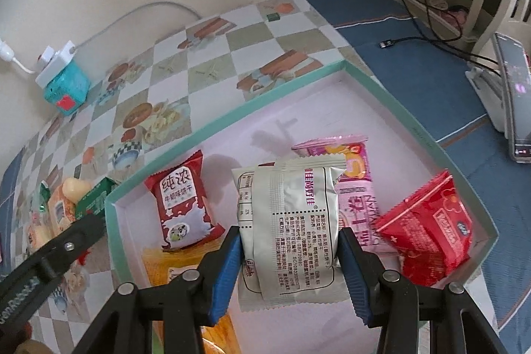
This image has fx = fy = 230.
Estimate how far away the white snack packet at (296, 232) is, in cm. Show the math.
Physical span ≈ 4.8 cm
Opposite edges: (240, 235), (338, 230)
Span in the image = √((338 − 240)² + (235 − 230)²) = 98 px
Depth = focal length × physical span ÷ span in the image = 230 × 4.8 ÷ 98 = 11.3 cm
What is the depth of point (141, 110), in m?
0.261
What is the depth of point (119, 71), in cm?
32.0
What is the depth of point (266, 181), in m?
0.117
